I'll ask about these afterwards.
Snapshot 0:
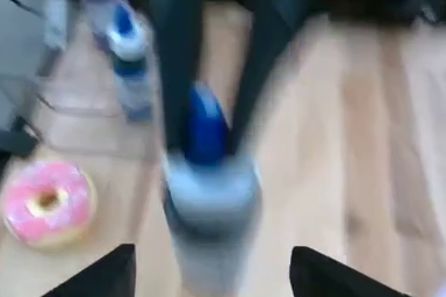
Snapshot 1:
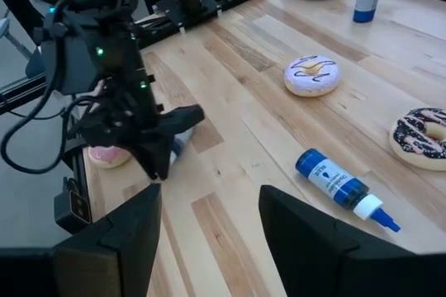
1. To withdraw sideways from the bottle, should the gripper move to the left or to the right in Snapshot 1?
Left.
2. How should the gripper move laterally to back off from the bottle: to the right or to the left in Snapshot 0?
Right.
